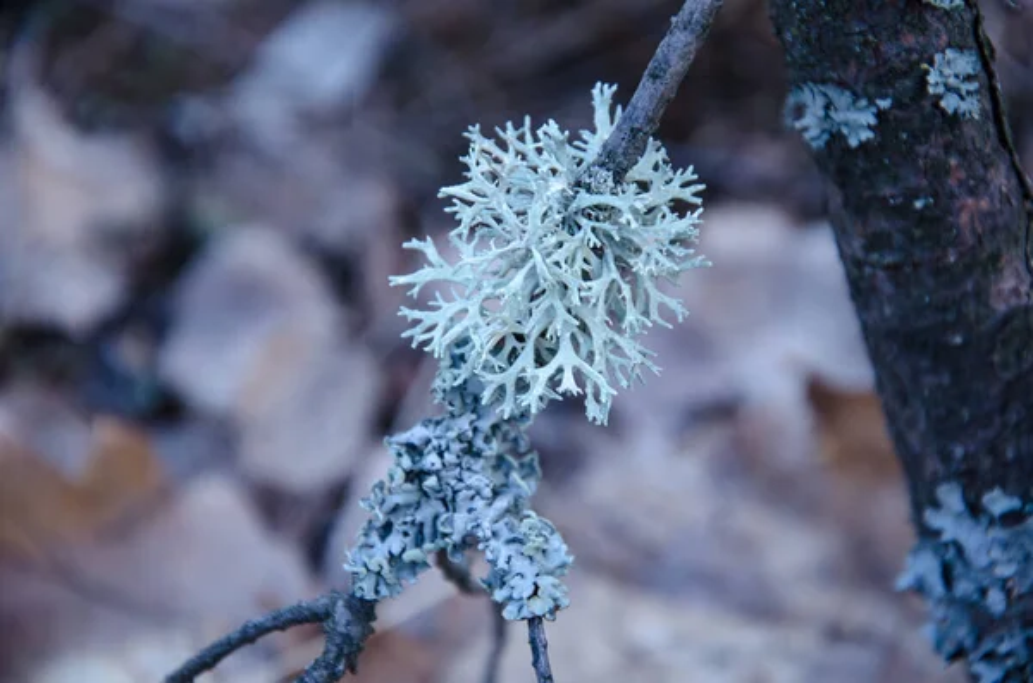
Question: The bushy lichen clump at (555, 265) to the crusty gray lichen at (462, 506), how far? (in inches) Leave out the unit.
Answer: 1.4

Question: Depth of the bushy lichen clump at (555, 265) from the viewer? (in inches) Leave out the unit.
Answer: 8.3

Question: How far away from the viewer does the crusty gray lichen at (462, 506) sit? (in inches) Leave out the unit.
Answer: 8.4

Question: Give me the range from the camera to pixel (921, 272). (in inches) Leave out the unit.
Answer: 9.5

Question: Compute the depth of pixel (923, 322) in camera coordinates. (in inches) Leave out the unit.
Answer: 9.7

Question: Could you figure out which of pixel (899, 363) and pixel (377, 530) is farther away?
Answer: pixel (899, 363)

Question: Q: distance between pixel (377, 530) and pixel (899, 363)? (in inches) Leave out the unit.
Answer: 3.6

